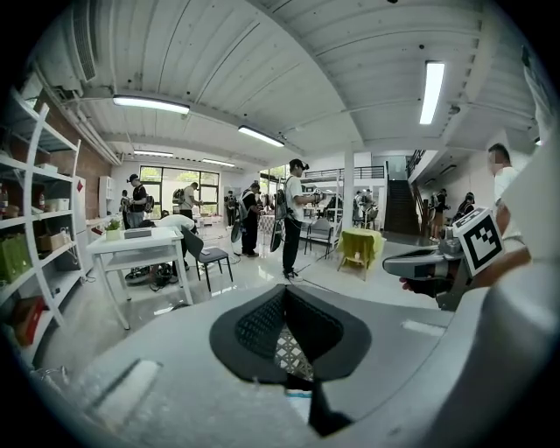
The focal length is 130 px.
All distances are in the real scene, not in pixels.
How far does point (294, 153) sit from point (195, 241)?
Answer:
Around 3.80m, point to point.
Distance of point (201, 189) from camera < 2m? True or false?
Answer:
false
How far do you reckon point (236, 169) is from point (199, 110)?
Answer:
Roughly 3.20m.
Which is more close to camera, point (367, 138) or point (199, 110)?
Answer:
Pretty sure it's point (199, 110).
